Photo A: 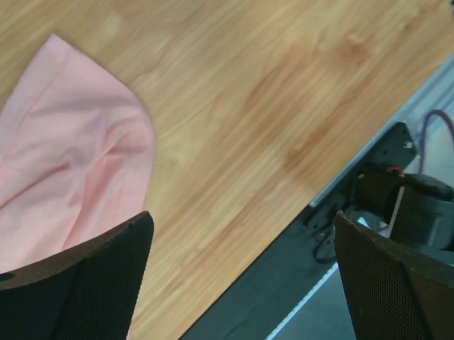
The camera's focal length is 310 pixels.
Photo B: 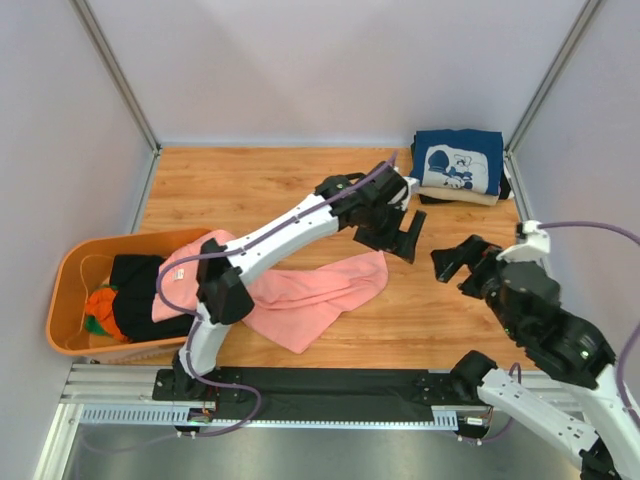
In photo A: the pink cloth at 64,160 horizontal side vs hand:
left
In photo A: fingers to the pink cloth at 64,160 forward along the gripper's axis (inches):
4.1
